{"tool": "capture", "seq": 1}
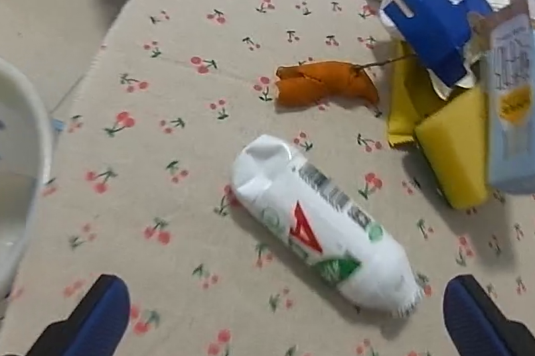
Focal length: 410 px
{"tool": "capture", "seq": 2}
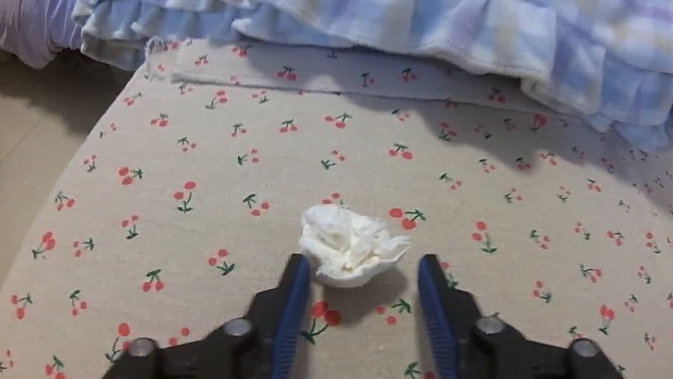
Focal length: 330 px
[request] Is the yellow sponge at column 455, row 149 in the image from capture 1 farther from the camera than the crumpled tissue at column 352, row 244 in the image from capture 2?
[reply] Yes.
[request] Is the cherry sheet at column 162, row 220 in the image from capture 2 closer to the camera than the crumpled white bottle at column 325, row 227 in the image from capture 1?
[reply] Yes.
